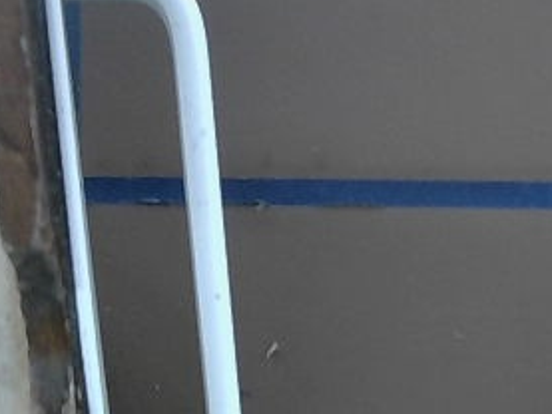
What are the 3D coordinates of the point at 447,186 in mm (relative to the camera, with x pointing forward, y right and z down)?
(332, 61, -7)

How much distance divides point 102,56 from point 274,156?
0.232 ft

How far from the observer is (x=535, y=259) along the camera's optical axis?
13.02 inches

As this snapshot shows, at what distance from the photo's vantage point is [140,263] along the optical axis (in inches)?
13.23

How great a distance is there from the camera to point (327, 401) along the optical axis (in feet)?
1.094

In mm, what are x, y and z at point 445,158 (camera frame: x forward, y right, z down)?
(332, 61, -17)

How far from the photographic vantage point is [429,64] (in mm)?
332

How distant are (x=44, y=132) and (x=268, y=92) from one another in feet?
0.541

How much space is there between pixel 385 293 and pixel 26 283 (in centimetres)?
17.7

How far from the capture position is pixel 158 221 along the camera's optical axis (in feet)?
1.101

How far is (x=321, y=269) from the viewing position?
334mm

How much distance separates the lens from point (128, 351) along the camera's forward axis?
336 mm

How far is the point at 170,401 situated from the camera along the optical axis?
0.336 metres

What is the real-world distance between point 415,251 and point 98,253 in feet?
0.378

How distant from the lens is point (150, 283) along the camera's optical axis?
336 millimetres

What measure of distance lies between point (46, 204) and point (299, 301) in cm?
17.3

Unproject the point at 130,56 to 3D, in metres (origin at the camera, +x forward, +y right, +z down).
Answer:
(0.336, -0.052, -0.053)

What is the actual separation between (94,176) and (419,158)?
117mm
